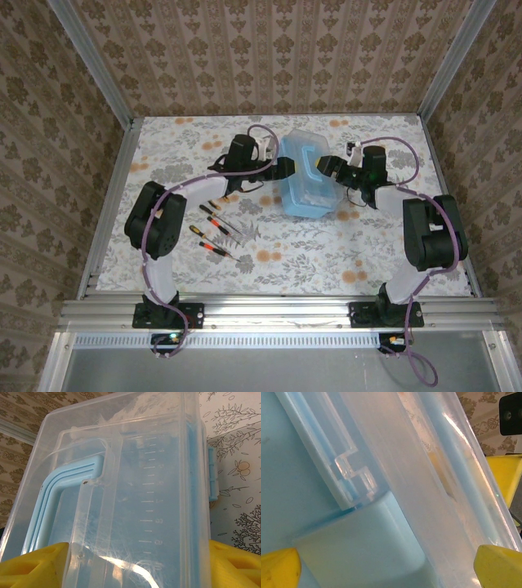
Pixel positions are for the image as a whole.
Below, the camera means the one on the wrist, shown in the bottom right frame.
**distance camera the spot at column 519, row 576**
6.7 cm

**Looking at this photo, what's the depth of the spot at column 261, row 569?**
7.1 cm

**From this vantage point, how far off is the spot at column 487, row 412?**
55.8 cm

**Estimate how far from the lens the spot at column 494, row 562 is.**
8.2 cm

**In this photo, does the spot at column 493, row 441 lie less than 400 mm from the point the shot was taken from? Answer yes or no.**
No

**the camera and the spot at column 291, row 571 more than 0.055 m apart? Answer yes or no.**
Yes

